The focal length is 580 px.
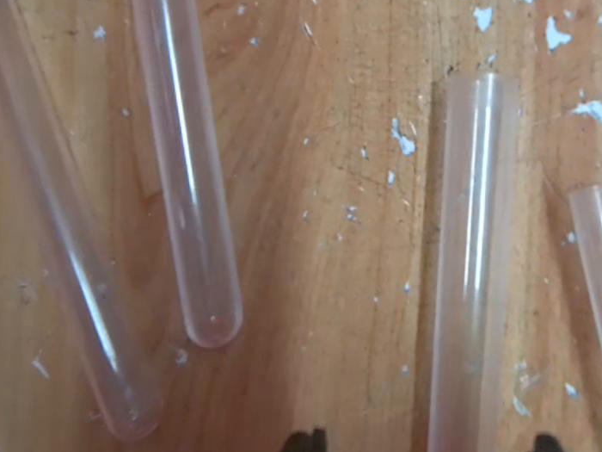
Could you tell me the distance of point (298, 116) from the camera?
0.482 ft

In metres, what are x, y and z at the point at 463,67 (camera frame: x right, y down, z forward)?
(0.038, -0.034, 0.126)

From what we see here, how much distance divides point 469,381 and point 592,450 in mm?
29

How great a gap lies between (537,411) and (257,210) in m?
0.081

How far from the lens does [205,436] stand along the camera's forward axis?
167 mm

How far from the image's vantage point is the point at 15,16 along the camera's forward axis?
0.186 meters

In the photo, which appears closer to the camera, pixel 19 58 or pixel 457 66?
pixel 457 66

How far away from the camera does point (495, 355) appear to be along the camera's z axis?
0.130 m

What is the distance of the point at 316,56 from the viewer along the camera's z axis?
0.470ft

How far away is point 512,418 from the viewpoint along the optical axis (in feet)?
0.424

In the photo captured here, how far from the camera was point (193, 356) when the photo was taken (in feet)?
0.549

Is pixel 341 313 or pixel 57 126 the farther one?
pixel 57 126

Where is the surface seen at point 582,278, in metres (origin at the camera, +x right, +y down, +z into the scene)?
(0.061, 0.011, 0.118)

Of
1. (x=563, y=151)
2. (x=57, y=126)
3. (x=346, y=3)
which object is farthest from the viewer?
(x=57, y=126)

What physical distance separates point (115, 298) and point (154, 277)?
0.045ft

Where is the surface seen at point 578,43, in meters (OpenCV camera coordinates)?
(0.060, -0.037, 0.114)

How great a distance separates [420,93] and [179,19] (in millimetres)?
70

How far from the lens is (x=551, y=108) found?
0.118m

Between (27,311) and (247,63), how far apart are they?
0.095 meters

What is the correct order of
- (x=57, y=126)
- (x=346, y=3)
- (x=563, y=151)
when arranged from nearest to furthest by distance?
(x=563, y=151) → (x=346, y=3) → (x=57, y=126)

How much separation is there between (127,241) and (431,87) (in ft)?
0.306

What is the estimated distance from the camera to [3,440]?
20.0 cm

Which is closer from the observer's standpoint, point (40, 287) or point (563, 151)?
point (563, 151)
